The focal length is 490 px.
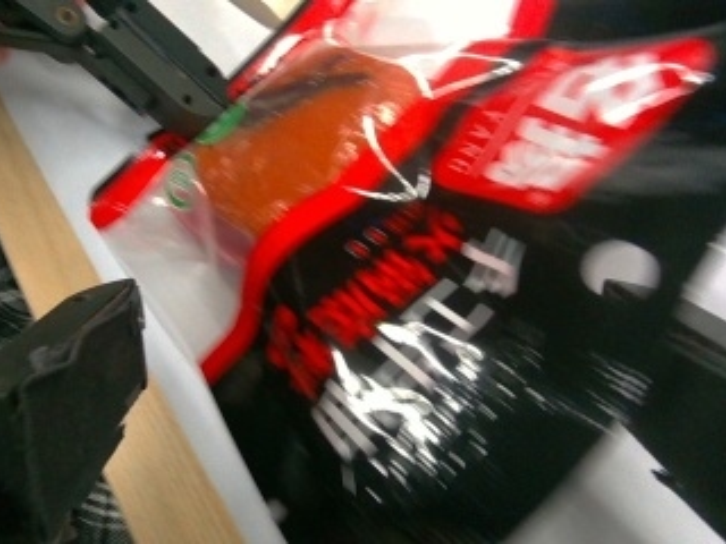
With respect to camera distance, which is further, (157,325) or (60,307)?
(157,325)

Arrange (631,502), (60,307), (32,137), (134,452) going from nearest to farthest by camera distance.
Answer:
1. (60,307)
2. (631,502)
3. (134,452)
4. (32,137)

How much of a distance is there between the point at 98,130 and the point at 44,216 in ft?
0.126

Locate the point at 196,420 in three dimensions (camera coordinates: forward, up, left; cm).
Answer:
(13.0, -4.0, 4.5)

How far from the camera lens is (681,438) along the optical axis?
72 mm

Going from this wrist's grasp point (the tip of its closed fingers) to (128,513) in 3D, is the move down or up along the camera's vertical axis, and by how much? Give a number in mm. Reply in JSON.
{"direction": "down", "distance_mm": 61}

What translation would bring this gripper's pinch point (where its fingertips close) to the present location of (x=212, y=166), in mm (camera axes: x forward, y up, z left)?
(14, 34, 39)

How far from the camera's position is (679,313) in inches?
3.08

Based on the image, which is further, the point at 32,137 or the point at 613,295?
the point at 32,137

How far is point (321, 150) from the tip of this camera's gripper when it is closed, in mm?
39

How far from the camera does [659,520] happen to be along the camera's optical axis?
111 mm

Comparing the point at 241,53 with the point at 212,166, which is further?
the point at 241,53

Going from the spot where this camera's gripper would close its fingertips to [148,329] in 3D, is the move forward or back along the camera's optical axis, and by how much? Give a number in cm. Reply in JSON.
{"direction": "forward", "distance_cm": 2.4}

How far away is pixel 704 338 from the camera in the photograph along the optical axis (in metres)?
0.073

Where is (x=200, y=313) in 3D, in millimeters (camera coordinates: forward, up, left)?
(134, -12, 45)

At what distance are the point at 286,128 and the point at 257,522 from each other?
0.100 metres

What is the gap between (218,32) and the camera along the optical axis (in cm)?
18.1

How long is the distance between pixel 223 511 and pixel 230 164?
9.0 centimetres

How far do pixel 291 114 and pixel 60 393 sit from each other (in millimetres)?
89

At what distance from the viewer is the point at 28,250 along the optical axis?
0.561ft

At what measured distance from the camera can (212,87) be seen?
0.477 feet

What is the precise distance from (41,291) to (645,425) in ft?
0.585

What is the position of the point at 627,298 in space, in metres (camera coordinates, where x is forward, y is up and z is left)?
(0.084, -0.004, -0.043)

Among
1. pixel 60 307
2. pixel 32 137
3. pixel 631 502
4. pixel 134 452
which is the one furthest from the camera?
pixel 32 137

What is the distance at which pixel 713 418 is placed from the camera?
6.8 cm

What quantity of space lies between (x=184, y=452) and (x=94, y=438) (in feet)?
0.230

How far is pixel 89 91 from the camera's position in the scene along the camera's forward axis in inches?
7.03
